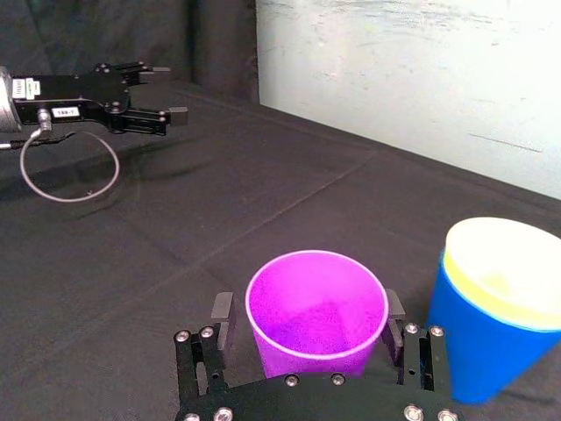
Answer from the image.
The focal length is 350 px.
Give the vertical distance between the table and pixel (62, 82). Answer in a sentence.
Its height is 12cm.
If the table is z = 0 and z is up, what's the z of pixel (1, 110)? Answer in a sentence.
It's 11cm up.
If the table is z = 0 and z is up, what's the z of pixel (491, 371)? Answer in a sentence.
It's 4cm up.
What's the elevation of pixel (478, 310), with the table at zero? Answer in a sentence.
Its height is 8cm.
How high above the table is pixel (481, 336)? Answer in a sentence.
It's 7cm up.
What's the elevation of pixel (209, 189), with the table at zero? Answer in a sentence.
It's 0cm up.
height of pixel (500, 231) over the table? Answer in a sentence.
Its height is 9cm.
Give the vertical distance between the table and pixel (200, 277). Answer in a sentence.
Its height is 0cm.
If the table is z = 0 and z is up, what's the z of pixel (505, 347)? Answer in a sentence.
Its height is 7cm.
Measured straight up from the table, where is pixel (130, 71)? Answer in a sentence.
It's 12cm up.
